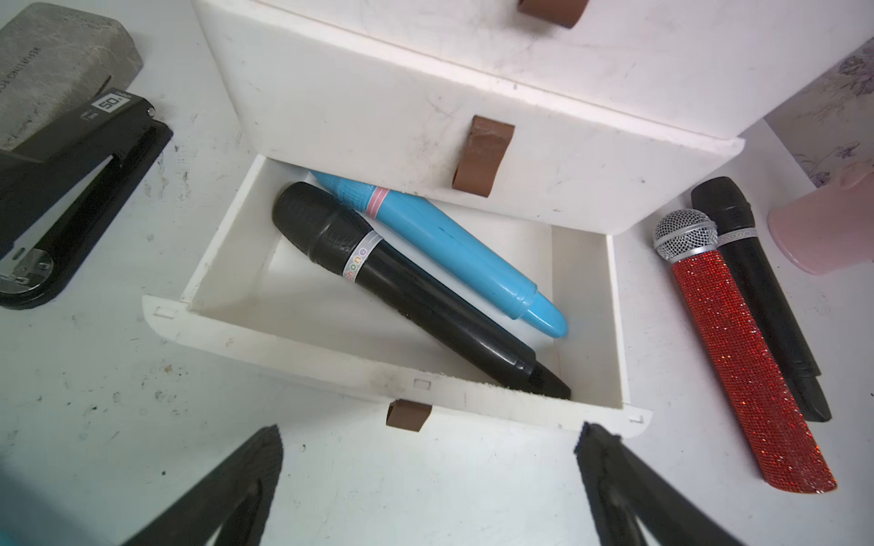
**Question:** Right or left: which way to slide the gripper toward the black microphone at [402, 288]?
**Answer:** Hmm, left.

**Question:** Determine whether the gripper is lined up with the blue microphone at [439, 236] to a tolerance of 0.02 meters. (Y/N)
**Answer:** Y

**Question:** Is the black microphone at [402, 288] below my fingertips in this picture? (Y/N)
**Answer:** N.

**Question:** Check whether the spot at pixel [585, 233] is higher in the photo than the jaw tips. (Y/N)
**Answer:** Y.

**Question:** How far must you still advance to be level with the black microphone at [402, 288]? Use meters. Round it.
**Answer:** 0.12 meters in the pointing direction.

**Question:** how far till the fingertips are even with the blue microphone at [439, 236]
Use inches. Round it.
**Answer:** 6 inches along the approach axis.

